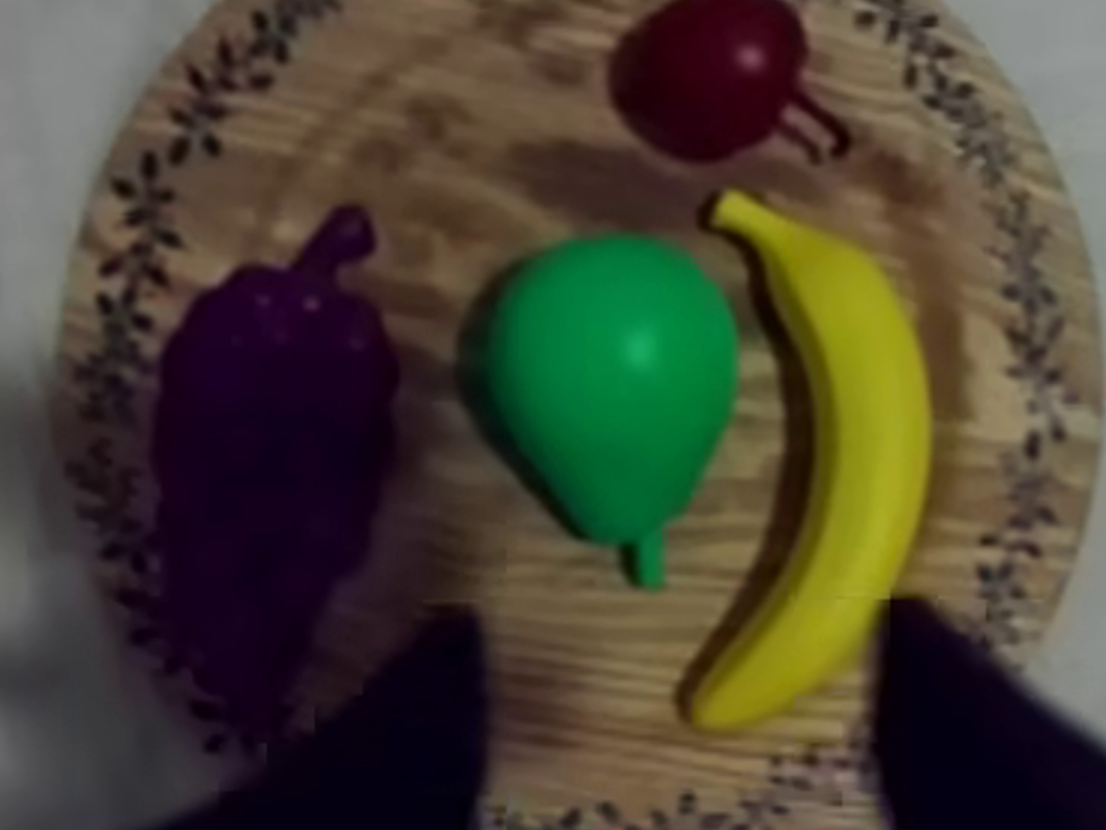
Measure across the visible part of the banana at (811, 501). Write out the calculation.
True span ≈ 13.6 cm
Edge pixels: (803, 694), (824, 230)
Span in pixels = √((824 − 803)² + (694 − 230)²) = 464 px
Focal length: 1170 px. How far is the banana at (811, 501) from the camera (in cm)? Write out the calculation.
Depth = focal length × true span / span in pixels = 1170 × 13.6 / 464 = 34.3 cm
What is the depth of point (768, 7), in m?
0.32
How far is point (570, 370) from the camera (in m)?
0.29
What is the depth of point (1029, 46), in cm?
38.4
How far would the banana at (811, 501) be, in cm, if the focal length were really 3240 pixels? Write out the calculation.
Depth = focal length × true span / span in pixels = 3240 × 13.6 / 464 = 95.0 cm
